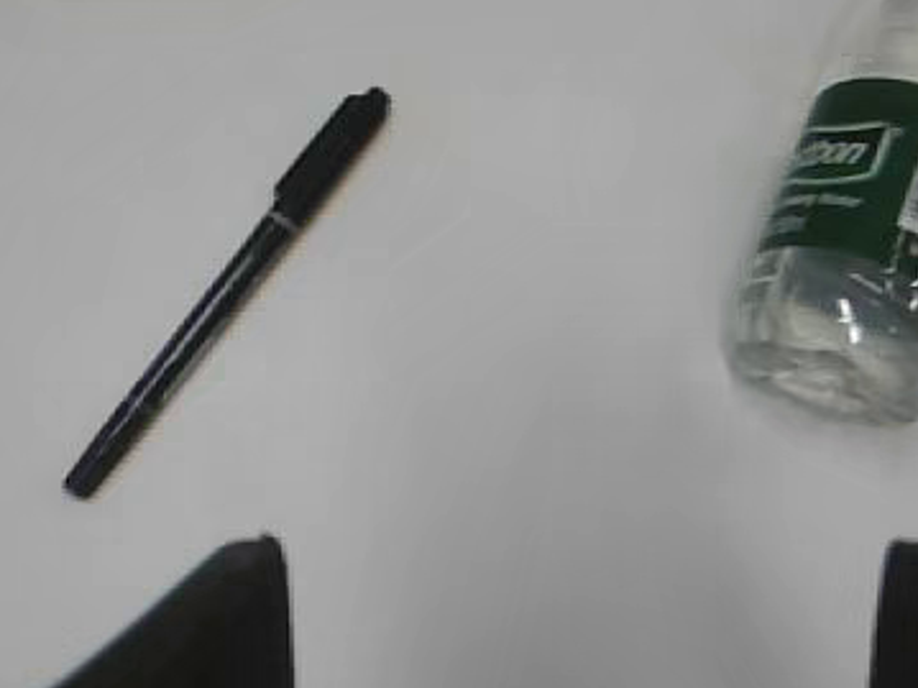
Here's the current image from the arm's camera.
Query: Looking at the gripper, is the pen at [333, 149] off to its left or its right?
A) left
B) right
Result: A) left
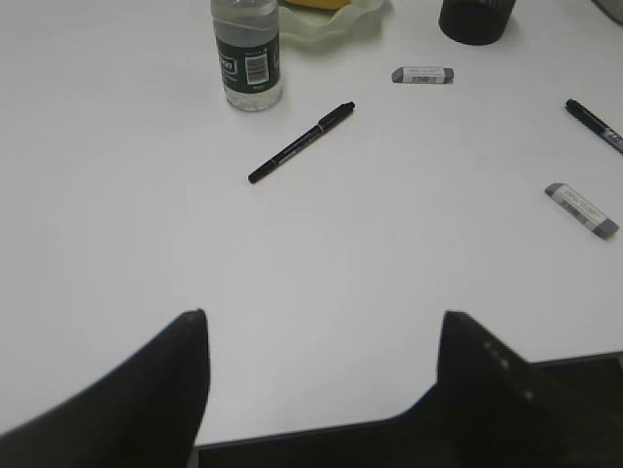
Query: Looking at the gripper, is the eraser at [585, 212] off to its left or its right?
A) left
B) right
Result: B) right
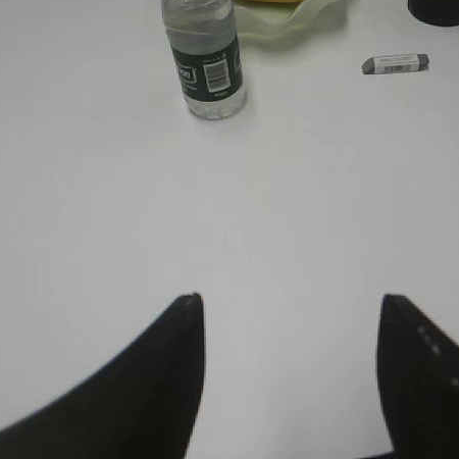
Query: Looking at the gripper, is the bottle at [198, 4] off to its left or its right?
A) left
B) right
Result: A) left
